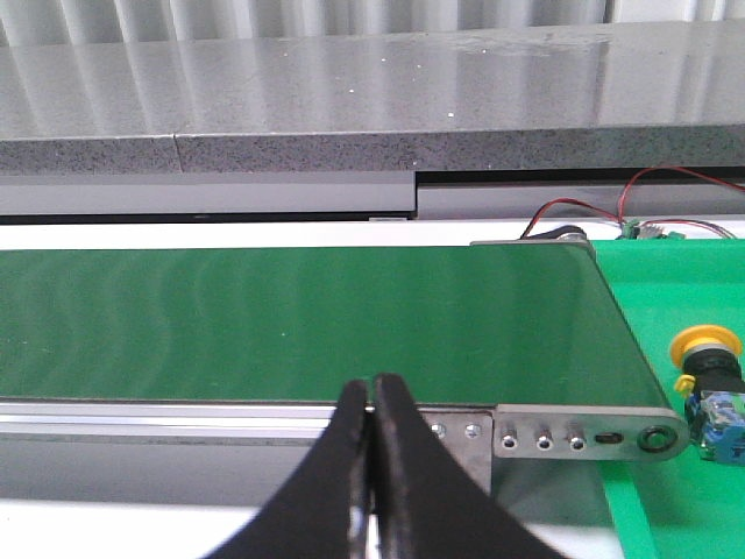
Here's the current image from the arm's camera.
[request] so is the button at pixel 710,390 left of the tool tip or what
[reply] No.
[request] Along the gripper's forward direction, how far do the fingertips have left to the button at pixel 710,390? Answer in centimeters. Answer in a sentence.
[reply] Projected onto the approach axis, the distance from the fingertips to the button at pixel 710,390 comes to 16.9 cm.
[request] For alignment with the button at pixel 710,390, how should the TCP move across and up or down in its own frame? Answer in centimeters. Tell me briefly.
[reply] It's 17.8 cm right and 9.9 cm down.
